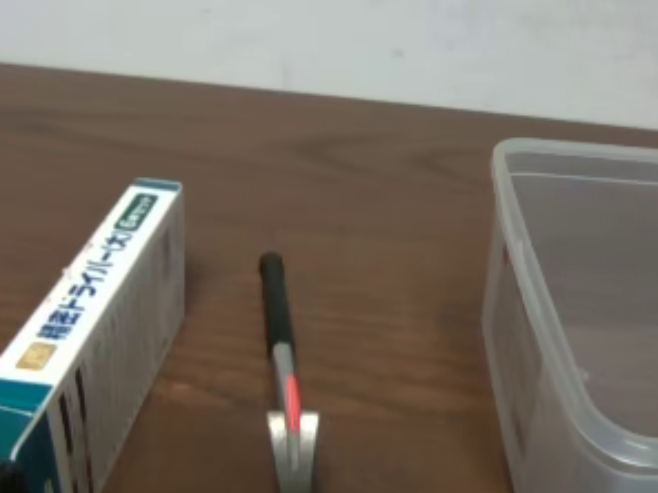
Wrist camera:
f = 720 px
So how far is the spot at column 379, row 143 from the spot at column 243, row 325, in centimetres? Roughly 23 cm in a straight line.
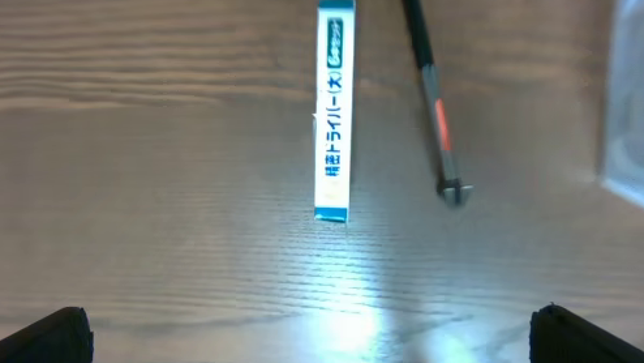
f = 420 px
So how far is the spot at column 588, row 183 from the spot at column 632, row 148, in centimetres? Roughly 4 cm in a straight line.
